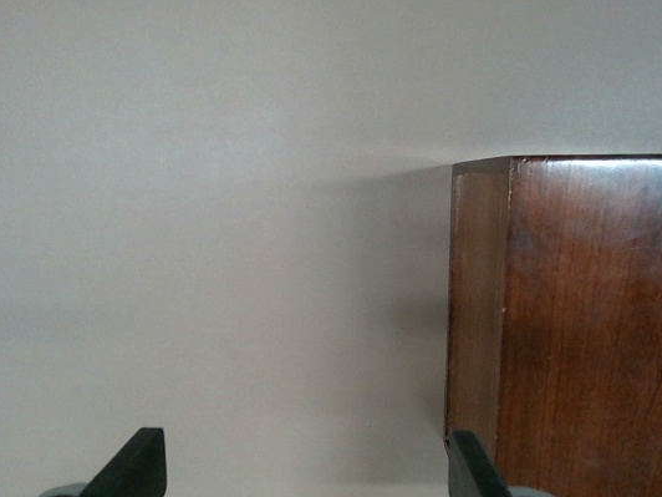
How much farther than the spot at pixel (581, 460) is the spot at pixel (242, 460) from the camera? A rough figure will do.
25 cm
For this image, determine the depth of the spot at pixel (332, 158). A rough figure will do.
56 cm
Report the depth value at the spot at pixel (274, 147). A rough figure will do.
57 cm
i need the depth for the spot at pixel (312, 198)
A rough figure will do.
57 cm
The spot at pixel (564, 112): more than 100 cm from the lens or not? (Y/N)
N
